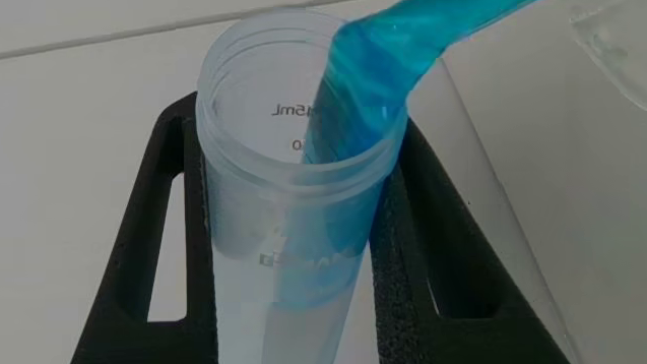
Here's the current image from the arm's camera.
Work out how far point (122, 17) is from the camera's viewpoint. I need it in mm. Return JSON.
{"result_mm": 386}
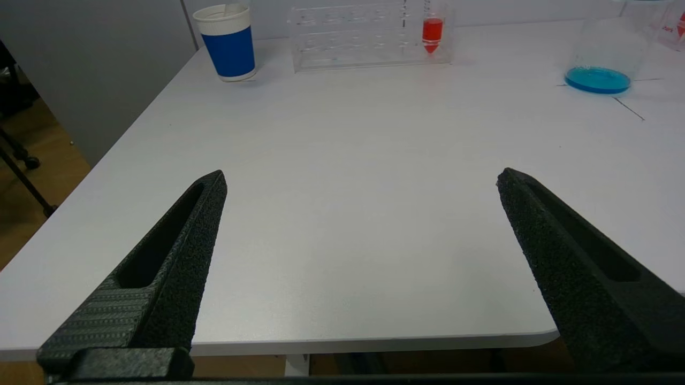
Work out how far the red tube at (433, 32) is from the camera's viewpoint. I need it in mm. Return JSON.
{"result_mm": 497}
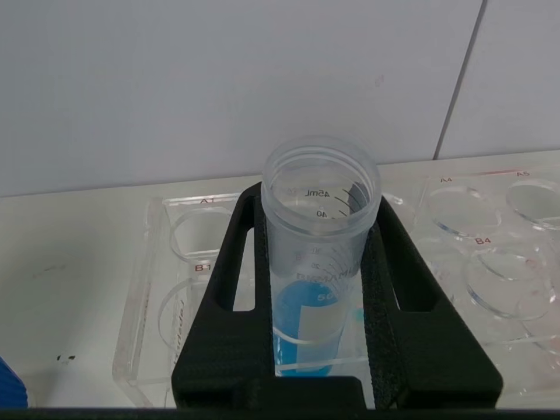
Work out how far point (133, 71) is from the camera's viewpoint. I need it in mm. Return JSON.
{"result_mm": 223}
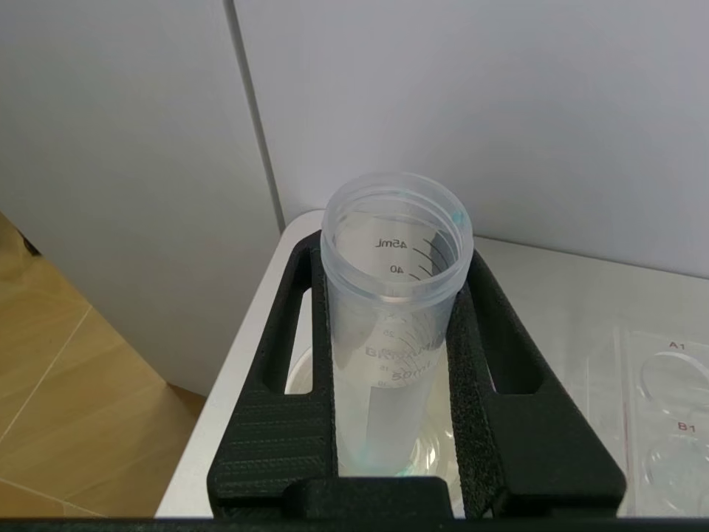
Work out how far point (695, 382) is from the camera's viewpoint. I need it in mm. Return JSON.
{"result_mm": 264}
